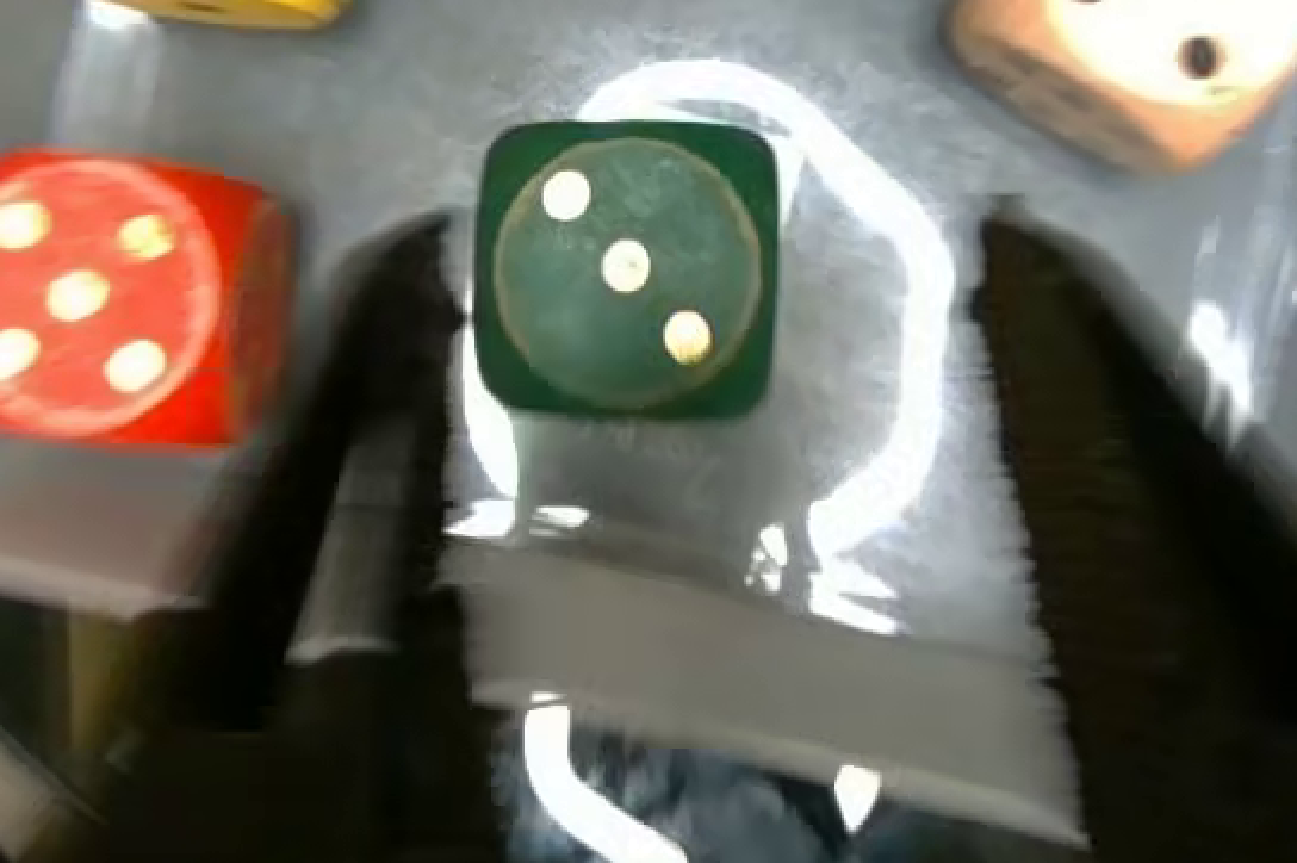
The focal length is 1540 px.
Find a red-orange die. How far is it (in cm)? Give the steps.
Position in the image: (118, 258)
Edges: (99, 441), (123, 158)
Size in pixels = sqrt((123 - 99)^2 + (441 - 158)^2) = 284 px
Real size ≈ 5.1 cm
Distance = focal length * real size / size in pixels = 1540 * 5.1 / 284 = 27.7 cm
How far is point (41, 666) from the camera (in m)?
0.298
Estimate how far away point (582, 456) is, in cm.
31.5
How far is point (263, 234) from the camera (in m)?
0.298
